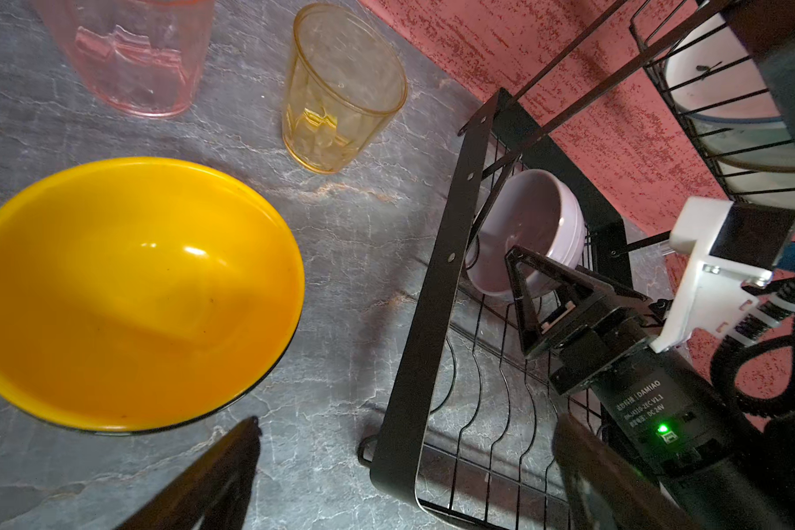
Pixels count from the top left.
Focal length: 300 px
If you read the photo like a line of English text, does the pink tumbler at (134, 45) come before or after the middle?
before
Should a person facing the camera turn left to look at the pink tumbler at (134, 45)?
no
